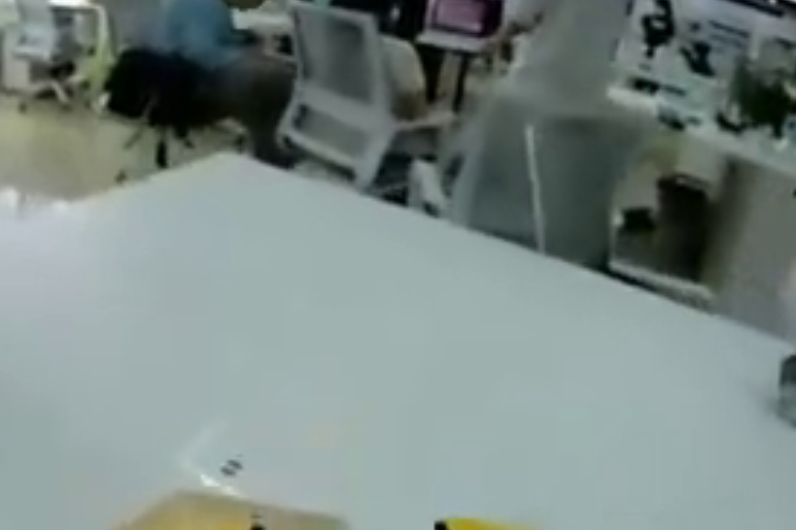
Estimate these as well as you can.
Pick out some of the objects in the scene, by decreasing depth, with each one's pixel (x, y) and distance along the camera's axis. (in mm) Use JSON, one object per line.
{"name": "white desk", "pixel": [266, 21], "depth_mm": 3647}
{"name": "gray office chair", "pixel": [339, 115], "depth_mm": 1951}
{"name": "gray office chair", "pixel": [520, 170], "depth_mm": 1440}

